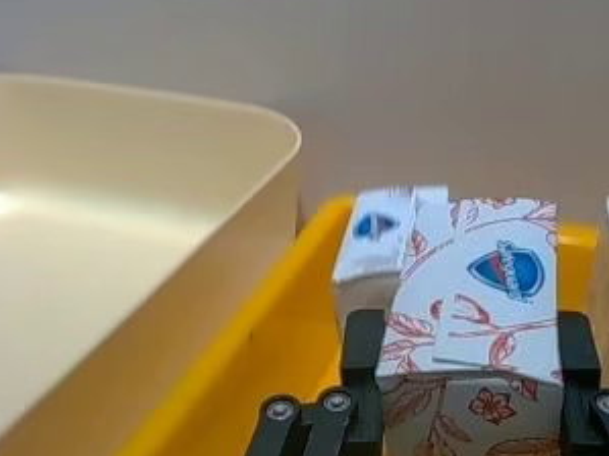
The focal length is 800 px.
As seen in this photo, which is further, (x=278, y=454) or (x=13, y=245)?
(x=13, y=245)

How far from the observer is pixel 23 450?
0.24m

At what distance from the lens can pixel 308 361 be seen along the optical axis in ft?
1.12

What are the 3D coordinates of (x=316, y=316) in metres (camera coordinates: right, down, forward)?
(0.006, 0.037, 0.339)

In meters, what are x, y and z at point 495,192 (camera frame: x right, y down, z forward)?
(0.101, -0.019, 0.412)

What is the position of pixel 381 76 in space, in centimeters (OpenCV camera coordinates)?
(4.0, -7.8, 40.8)

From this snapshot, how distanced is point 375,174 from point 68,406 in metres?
0.23

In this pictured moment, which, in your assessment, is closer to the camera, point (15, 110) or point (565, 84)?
point (565, 84)

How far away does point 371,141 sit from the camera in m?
0.43

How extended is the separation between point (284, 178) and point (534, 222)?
0.734ft

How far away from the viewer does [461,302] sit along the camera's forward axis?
0.519 feet

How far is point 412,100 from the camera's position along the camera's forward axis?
0.41 m

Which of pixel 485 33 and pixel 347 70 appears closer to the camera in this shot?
pixel 485 33

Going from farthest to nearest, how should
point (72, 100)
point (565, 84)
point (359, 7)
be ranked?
point (72, 100), point (359, 7), point (565, 84)

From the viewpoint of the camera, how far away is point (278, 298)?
0.984 feet

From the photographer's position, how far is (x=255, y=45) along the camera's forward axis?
0.43 metres

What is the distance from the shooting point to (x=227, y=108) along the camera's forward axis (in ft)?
1.46

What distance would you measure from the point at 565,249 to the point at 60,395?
195mm

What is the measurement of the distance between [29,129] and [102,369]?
0.28 meters

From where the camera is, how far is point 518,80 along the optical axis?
378 mm

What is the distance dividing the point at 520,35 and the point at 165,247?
0.755ft

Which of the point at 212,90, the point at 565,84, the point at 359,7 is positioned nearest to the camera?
the point at 565,84

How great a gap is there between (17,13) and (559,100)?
12.52 inches
